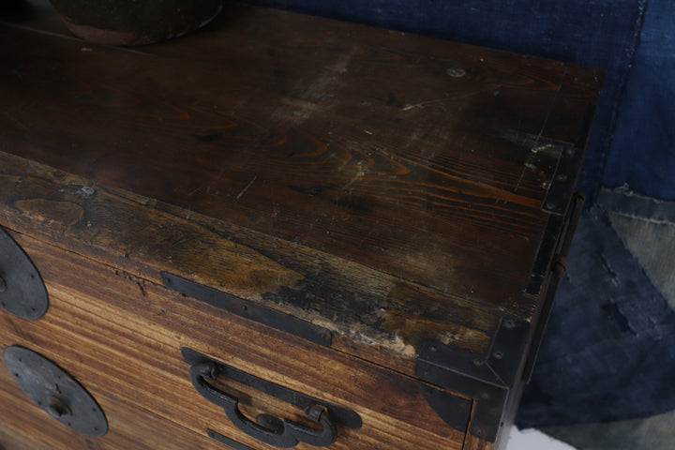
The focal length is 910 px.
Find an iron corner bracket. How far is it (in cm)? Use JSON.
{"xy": [480, 374], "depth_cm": 56.7}
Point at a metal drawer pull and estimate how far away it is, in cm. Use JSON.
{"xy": [269, 422], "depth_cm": 70.0}
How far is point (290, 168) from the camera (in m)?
0.70
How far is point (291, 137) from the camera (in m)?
0.73
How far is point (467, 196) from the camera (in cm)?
67.8
